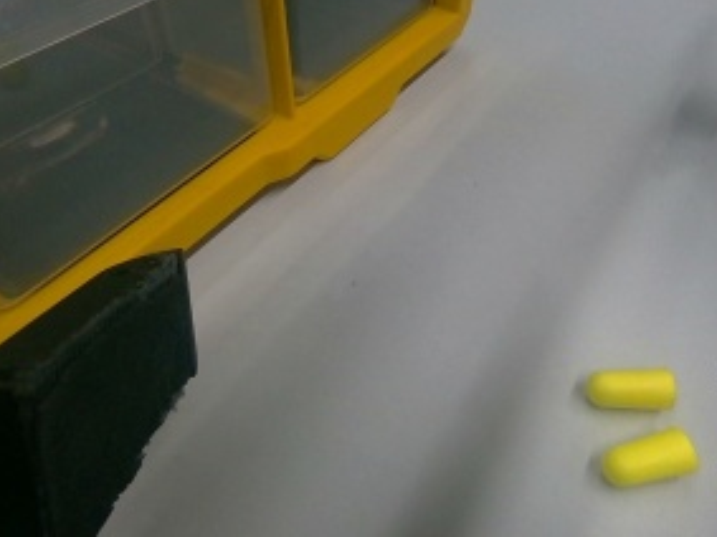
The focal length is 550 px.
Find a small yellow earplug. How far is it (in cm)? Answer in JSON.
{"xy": [637, 391], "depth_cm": 16.3}
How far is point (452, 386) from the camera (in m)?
0.171
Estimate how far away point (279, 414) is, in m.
0.161
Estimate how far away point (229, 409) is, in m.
0.161
